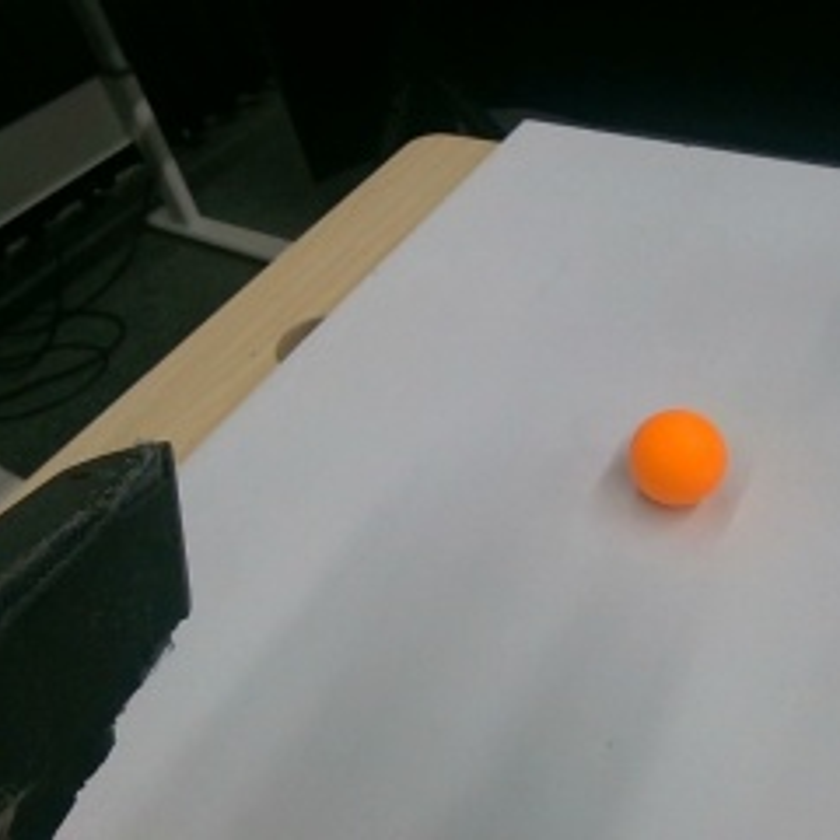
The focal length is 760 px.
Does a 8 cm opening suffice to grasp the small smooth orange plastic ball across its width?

yes

